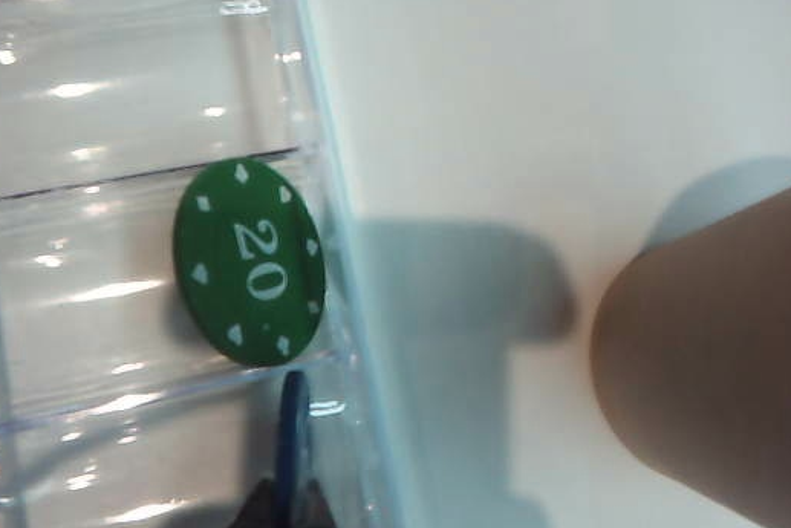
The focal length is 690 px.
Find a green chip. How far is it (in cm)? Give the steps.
Location: (247, 260)
Edges: (249, 158), (249, 366)
Size in pixels = 366 - 158 = 208 px
Physical size ≈ 4.0 cm
Distance = focal length × physical size / size in pixels = 690 × 4.0 / 208 = 13.3 cm
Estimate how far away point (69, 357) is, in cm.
14.3
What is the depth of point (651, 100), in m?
0.172
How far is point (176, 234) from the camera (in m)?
0.129
